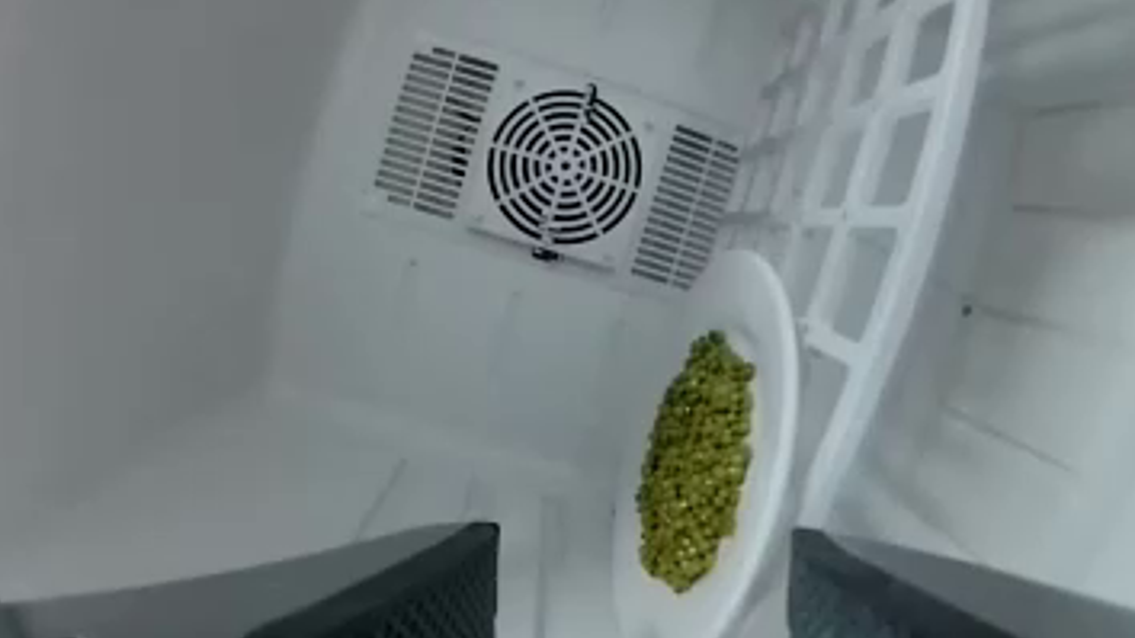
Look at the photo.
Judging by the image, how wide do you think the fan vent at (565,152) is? It's about 81 mm across.
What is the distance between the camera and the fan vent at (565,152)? It's about 250 mm away.
